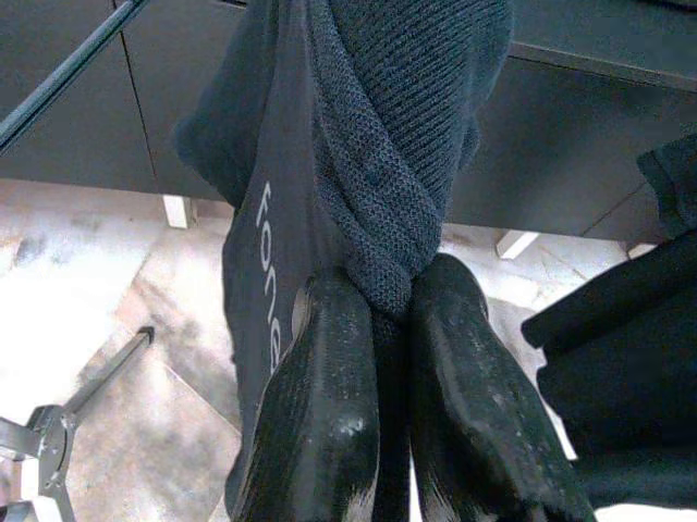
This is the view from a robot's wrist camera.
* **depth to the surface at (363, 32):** 7.8 centimetres
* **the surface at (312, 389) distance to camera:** 5.9 centimetres
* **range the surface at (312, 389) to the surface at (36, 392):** 80.5 centimetres
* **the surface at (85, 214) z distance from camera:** 83.0 centimetres
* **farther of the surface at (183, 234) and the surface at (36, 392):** The surface at (183, 234)
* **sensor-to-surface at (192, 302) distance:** 79.9 centimetres
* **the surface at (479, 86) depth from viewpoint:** 8.2 centimetres
